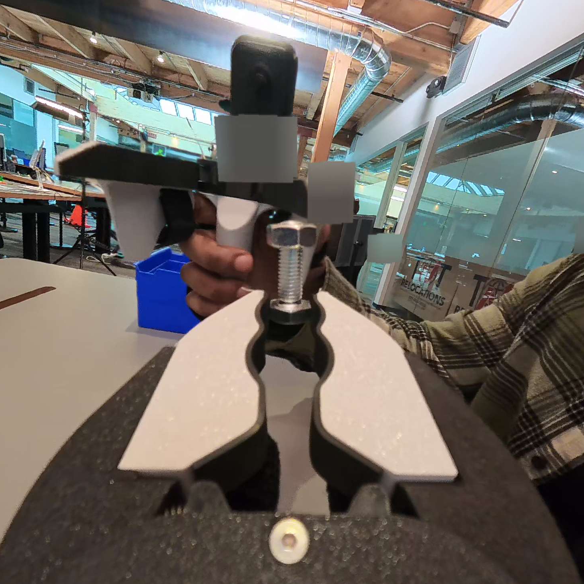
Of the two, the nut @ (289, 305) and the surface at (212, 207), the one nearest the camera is the nut @ (289, 305).
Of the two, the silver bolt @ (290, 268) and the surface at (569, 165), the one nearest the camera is the silver bolt @ (290, 268).
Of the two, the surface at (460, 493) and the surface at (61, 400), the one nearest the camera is the surface at (460, 493).
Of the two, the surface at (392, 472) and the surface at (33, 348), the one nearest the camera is the surface at (392, 472).
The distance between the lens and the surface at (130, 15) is 145.4 inches.
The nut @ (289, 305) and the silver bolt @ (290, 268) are 0.6 inches apart.
